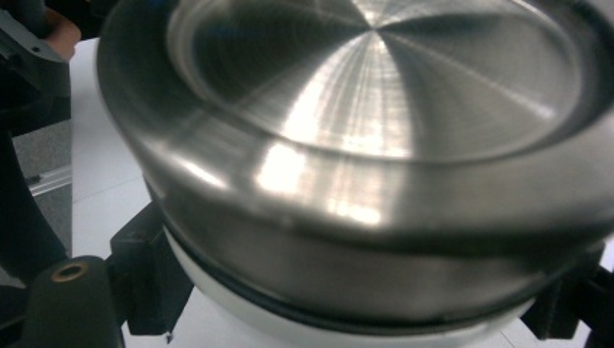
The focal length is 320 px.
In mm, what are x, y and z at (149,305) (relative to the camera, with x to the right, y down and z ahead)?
(-35, 29, 69)

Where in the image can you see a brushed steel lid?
[377,80]

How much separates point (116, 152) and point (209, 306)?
15.8 centimetres

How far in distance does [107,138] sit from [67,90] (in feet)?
0.423

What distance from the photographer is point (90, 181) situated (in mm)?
239

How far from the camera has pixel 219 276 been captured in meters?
0.070

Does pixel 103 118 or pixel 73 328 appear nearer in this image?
pixel 73 328

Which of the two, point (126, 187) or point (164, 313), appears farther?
point (126, 187)

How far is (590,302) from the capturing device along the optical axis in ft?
0.217

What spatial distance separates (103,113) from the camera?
0.289m

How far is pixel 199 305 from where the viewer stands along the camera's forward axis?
17.7 cm

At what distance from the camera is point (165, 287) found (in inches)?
2.78

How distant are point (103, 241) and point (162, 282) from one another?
171mm

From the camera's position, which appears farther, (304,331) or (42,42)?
(42,42)

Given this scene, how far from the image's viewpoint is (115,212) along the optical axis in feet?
0.720

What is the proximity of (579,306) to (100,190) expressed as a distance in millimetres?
270

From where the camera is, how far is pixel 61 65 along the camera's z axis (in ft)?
0.471

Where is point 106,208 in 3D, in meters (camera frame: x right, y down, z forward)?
(-0.142, 0.024, 0.222)
